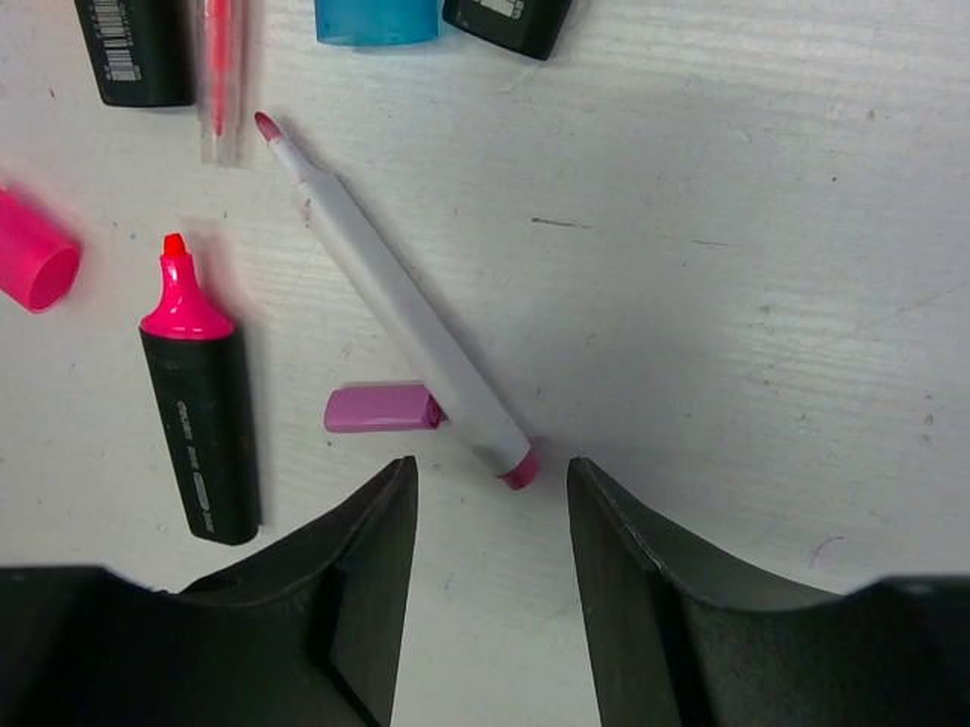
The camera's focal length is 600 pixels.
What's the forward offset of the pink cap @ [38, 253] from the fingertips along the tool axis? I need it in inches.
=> About 2.0 in.
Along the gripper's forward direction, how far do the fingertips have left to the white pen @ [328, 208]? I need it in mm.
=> About 45 mm.
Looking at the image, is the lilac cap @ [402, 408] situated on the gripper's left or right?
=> Left.
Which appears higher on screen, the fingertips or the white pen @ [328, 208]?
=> The white pen @ [328, 208].
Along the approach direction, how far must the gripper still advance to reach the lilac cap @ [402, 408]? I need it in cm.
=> About 1.3 cm.
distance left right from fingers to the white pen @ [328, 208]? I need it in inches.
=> 1.6 in left.
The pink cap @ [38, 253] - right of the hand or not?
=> No.
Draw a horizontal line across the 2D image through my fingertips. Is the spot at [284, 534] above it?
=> No.
